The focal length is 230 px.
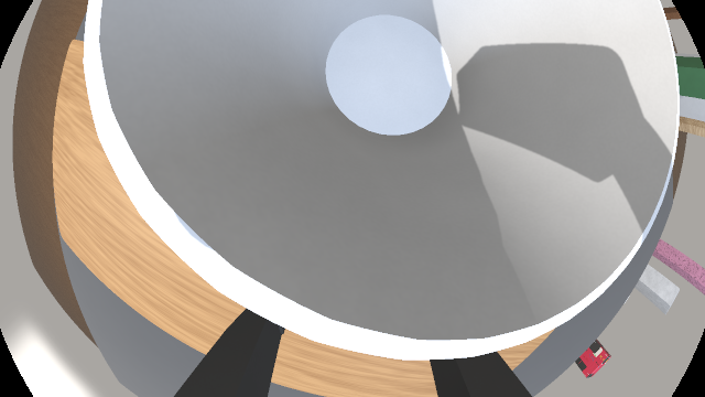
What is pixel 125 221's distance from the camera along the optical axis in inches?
4.45

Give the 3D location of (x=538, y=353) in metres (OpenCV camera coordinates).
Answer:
(0.235, 0.196, 0.182)

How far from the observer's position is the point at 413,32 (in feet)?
0.277

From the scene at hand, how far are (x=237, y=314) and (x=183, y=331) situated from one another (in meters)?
0.080

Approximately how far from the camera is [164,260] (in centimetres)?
12.3

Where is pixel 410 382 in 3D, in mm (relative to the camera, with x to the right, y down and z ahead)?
(55, 175, 170)

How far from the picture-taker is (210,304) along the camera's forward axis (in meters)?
0.134

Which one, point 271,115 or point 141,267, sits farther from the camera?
point 141,267

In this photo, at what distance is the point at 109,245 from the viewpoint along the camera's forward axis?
0.120 metres

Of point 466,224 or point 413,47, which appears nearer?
point 466,224

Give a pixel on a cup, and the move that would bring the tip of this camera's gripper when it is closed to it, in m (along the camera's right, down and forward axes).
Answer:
[458,185], offset (0.024, -0.047, -0.064)

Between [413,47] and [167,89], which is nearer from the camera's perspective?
[167,89]

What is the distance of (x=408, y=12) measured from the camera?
7.7 cm

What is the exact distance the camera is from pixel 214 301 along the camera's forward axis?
133 mm

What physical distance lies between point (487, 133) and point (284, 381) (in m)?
0.241

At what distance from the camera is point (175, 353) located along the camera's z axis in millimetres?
162

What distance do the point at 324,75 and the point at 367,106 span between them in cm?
2.3

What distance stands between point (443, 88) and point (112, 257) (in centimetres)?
27.4
